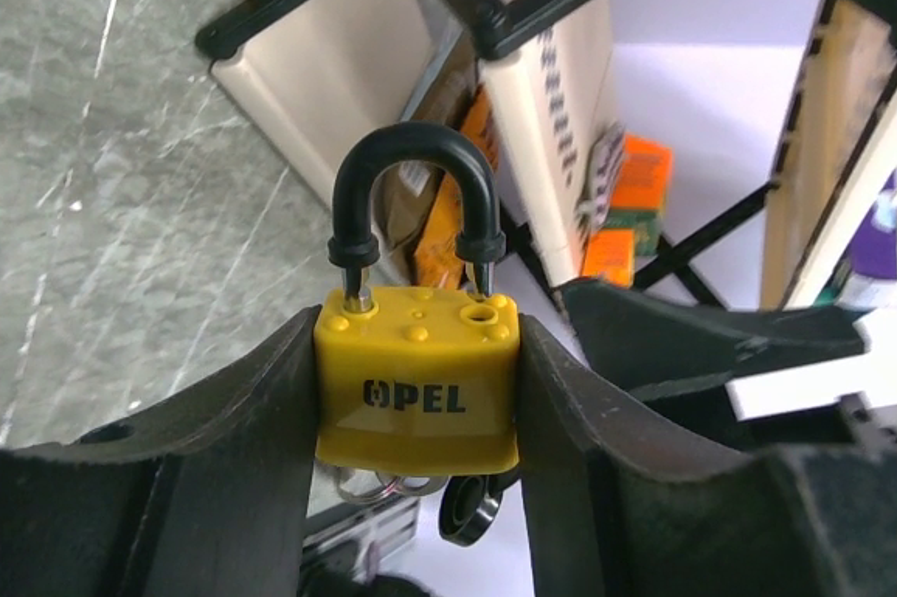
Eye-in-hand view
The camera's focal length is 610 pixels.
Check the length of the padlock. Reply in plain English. It's 3 inches long.
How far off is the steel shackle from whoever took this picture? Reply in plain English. 4 inches from the camera.
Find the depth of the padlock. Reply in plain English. It's about 5 inches away.
